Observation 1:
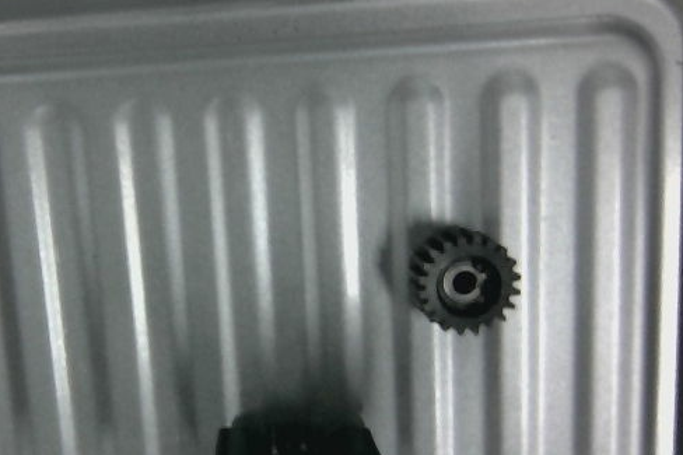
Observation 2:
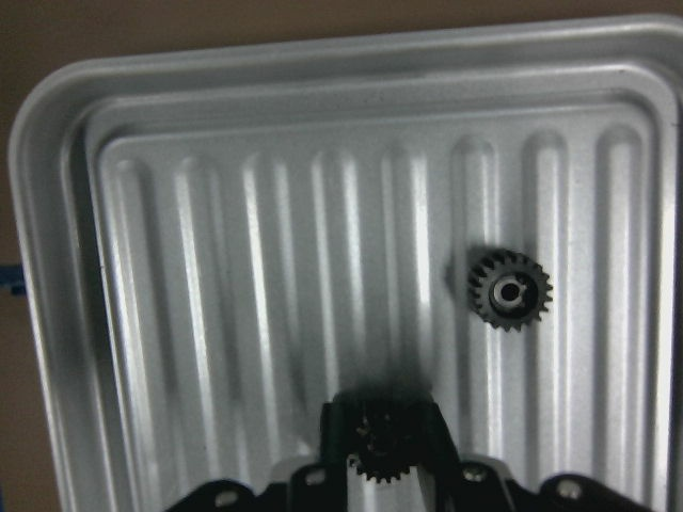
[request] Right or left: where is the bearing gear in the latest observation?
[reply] right
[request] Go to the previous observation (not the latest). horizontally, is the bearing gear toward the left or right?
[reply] right
